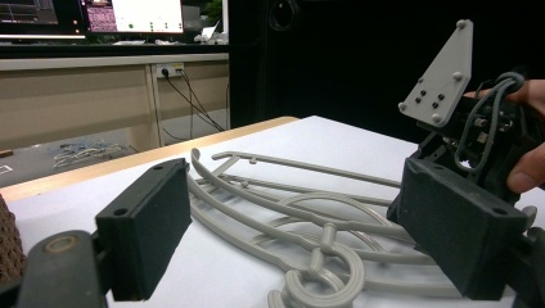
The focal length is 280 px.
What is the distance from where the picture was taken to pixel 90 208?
34.7 cm

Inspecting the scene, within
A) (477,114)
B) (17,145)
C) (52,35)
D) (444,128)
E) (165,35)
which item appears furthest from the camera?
(165,35)

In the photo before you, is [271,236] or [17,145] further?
[17,145]

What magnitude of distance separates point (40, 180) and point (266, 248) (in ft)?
1.326

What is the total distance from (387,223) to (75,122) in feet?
5.448

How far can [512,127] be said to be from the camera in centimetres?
20.1

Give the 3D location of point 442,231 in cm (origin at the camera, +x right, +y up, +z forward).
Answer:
(5.0, -2.3, 8.1)

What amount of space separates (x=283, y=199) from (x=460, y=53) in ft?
0.787

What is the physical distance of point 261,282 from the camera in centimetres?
25.5

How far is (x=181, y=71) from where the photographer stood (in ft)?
5.539

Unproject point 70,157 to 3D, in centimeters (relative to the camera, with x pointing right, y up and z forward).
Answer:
(-143.0, -2.0, 195.4)

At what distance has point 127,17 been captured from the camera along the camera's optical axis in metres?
1.785

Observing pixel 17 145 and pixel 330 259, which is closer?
pixel 330 259

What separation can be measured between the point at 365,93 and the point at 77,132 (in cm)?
148.3

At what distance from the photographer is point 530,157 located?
193 millimetres

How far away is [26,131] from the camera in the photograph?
4.402 feet

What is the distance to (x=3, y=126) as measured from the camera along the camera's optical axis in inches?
50.37

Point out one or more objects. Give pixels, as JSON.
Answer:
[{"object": "hangers", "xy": [276, 212]}]
